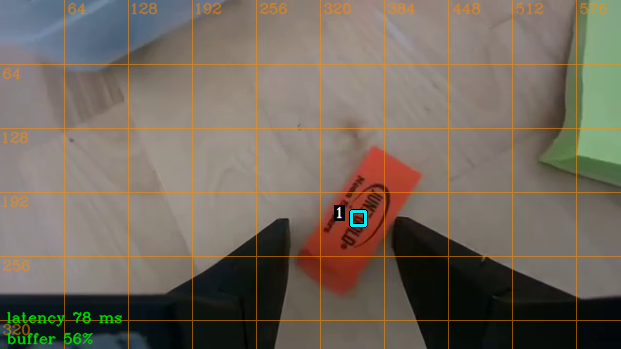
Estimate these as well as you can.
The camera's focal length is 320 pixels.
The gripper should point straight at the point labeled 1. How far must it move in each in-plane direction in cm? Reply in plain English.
The lateral and vertical move bringing the gripper in line with the point labeled 1 is 0.5cm right and 0.7cm up.

